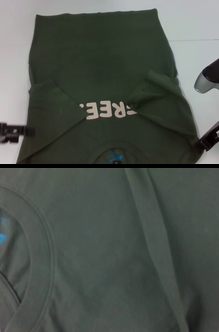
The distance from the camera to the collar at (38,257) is 241 mm.
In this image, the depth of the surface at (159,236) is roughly 222 mm.
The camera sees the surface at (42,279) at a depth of 237 mm.
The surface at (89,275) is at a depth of 230 mm.
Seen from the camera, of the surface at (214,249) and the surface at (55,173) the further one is the surface at (55,173).
